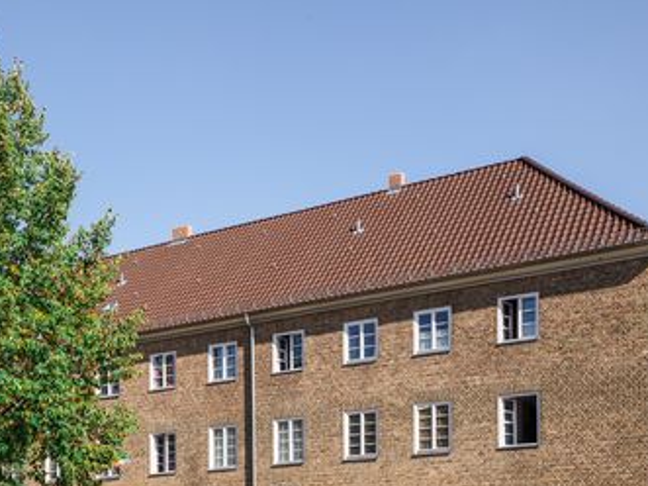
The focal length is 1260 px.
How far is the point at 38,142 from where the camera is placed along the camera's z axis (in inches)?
992

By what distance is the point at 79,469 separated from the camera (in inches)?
991

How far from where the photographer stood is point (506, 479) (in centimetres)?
3365

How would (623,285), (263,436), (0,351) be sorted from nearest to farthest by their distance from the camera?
1. (0,351)
2. (623,285)
3. (263,436)

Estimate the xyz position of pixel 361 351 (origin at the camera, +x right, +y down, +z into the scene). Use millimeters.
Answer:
(1088, 3219, 37292)

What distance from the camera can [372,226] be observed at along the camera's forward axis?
132 feet

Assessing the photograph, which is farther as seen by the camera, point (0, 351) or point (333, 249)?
point (333, 249)

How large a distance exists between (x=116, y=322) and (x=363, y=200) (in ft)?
54.7

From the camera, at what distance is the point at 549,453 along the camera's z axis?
32971mm

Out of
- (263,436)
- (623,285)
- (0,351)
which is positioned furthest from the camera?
(263,436)

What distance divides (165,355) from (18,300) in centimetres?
1839

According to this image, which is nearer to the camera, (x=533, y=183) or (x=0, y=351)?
(x=0, y=351)

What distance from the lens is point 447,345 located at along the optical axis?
3536 cm

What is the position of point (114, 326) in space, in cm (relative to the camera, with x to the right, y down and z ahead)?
(-443, 176, 2630)

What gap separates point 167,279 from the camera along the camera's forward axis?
44924mm

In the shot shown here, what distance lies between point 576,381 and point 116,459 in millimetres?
12843

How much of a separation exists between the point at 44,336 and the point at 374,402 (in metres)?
14.5

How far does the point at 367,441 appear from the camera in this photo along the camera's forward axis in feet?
120

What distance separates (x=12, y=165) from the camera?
80.2 feet

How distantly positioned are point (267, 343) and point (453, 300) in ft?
22.3

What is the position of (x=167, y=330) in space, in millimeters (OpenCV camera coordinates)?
(-5222, 2907, 41590)

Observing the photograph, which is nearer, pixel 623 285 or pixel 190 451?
pixel 623 285

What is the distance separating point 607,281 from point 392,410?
7287mm
